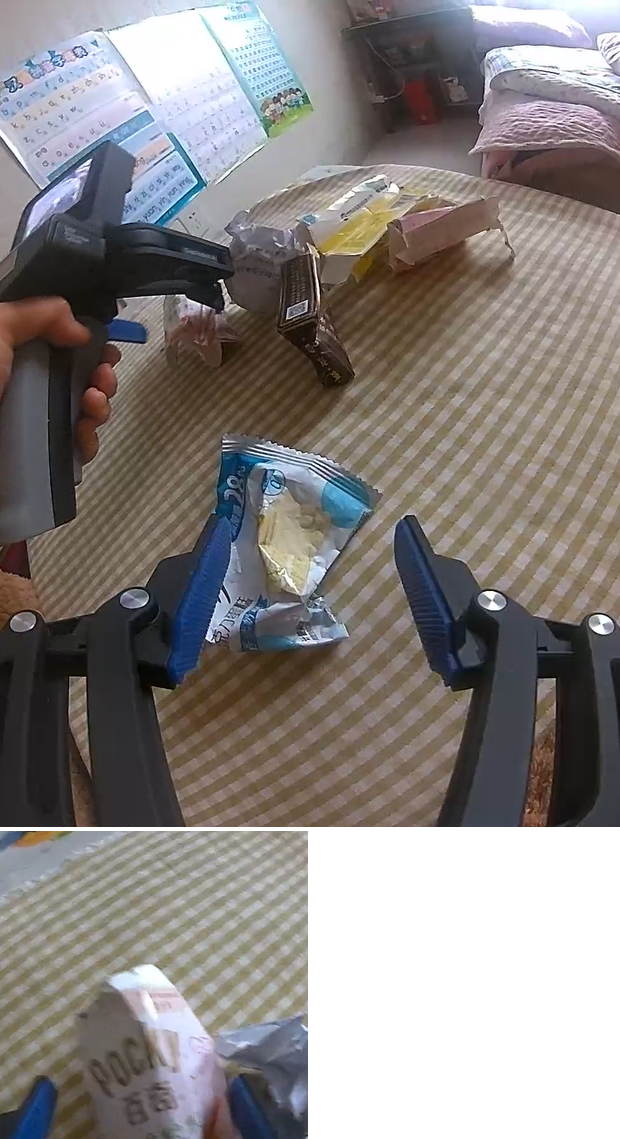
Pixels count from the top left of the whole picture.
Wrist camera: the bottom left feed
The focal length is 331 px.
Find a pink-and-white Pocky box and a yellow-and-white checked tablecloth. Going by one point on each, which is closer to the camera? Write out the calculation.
Pink-and-white Pocky box: pixel (163, 1105), depth ≈ 9.8 cm
Yellow-and-white checked tablecloth: pixel (199, 886), depth ≈ 18.5 cm
Depths: 9.8 < 18.5
Answer: pink-and-white Pocky box
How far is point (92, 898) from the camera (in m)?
0.183
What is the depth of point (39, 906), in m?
0.183
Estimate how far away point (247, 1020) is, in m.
0.151
